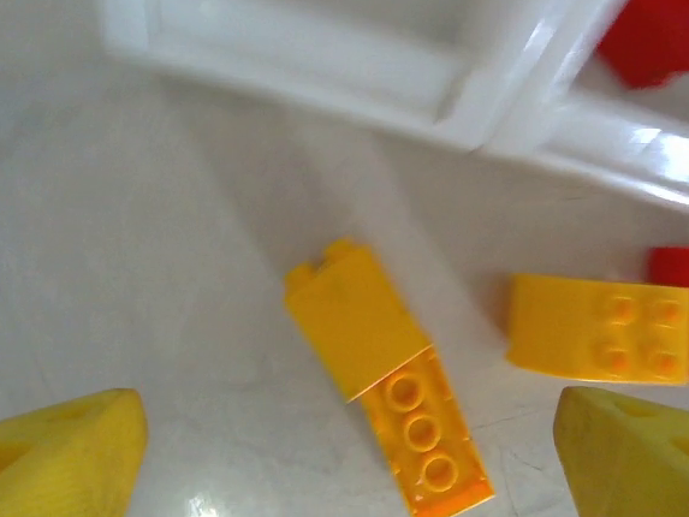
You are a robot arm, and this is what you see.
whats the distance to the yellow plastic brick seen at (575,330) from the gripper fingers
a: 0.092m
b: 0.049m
a
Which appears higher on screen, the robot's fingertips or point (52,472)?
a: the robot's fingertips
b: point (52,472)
a
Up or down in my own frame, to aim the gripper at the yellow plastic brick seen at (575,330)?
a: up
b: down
b
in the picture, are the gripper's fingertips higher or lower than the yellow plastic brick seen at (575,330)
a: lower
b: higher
a
